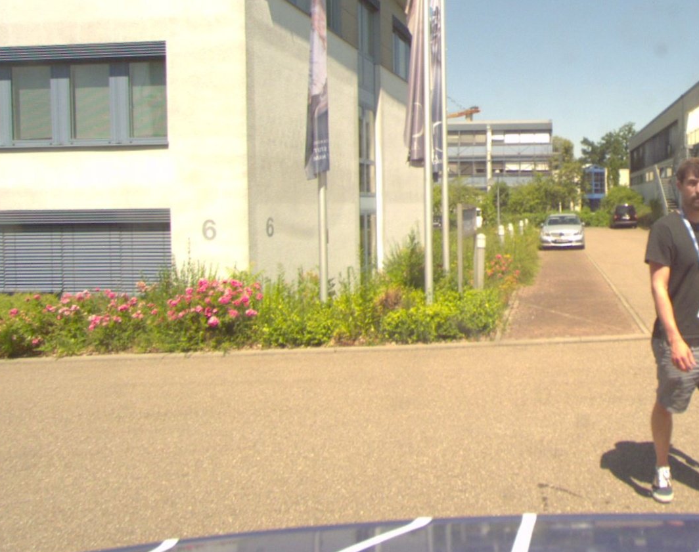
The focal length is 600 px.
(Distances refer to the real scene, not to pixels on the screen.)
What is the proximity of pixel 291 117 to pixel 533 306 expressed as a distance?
6.99 meters

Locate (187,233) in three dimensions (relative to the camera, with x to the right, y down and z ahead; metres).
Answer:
(-2.83, -0.86, 12.84)

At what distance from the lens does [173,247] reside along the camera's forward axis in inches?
511

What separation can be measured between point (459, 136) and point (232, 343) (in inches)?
2341

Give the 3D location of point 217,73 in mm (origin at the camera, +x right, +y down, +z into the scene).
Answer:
(-2296, -3815, 12137)

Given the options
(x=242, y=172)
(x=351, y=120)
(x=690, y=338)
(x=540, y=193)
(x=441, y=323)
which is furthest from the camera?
(x=540, y=193)

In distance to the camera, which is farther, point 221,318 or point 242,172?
point 242,172

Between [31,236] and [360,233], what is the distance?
285 inches

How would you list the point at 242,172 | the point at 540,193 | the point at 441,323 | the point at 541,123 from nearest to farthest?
the point at 441,323
the point at 242,172
the point at 540,193
the point at 541,123

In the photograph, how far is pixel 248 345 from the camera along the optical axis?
28.2 feet

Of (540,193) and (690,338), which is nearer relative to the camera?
(690,338)

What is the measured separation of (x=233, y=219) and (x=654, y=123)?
156ft

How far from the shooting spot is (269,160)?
12957 millimetres

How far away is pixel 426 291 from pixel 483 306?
0.83m

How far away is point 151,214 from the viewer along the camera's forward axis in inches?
514

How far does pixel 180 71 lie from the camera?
12394mm

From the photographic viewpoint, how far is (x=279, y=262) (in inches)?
532

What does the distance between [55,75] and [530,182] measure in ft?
128

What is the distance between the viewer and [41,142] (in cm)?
1407

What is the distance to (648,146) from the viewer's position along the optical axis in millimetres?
54996

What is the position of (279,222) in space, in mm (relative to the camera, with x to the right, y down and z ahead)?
(-1266, -1155, 13486)

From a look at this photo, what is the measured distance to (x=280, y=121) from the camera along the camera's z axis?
1335 centimetres

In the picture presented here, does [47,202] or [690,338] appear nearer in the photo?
[690,338]
